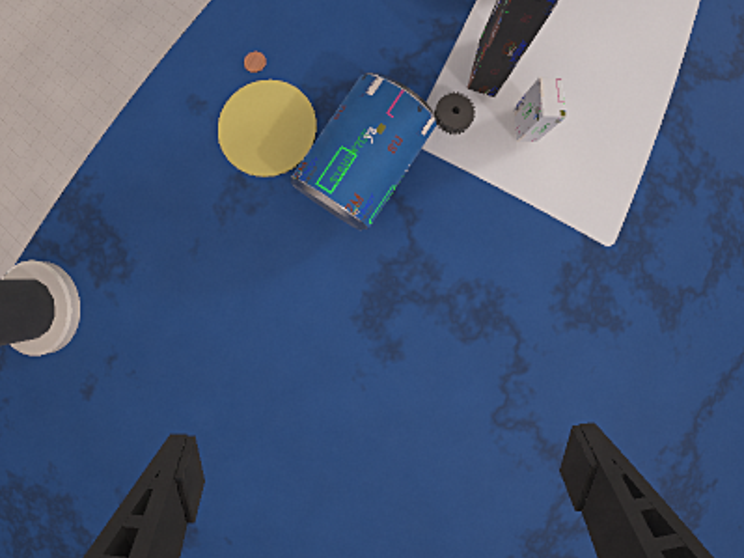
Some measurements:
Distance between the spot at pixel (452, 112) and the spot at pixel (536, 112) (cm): 8 centimetres
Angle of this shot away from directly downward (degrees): 0 degrees
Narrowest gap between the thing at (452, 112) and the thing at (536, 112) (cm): 4 centimetres
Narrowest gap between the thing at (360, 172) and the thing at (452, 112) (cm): 1 centimetre
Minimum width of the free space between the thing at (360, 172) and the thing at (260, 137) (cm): 2 centimetres
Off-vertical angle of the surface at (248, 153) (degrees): 90 degrees
